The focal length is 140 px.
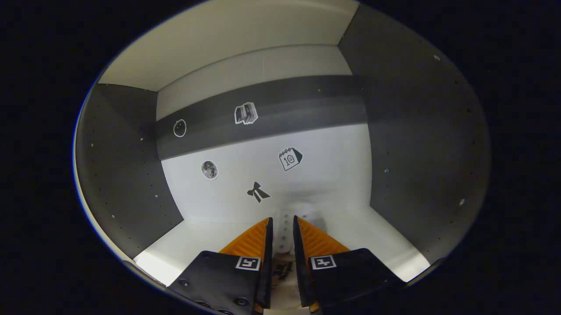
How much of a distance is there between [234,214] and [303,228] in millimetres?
201

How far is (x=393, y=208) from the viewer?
165 mm

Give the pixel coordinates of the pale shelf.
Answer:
(385, 244)

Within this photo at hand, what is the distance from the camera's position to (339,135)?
235mm

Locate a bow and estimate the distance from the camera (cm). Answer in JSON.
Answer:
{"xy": [258, 192], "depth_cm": 25.9}

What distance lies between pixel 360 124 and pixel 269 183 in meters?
0.22

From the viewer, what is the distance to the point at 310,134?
9.34 inches

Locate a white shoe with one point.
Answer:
(302, 214)

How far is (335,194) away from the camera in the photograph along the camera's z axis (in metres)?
0.25

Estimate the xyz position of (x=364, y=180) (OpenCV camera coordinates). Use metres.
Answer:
(0.171, 0.047, 0.247)

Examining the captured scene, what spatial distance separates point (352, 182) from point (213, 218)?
0.32 m

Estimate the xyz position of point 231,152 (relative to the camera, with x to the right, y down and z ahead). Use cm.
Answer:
(-9.3, -1.7, 24.9)

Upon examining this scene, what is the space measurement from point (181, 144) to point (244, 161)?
0.528ft

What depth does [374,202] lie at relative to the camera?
0.775ft

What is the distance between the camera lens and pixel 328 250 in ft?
0.26

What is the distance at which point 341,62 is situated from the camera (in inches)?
8.05

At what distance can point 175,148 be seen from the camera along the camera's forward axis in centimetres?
25.2

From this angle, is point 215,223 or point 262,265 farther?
point 215,223
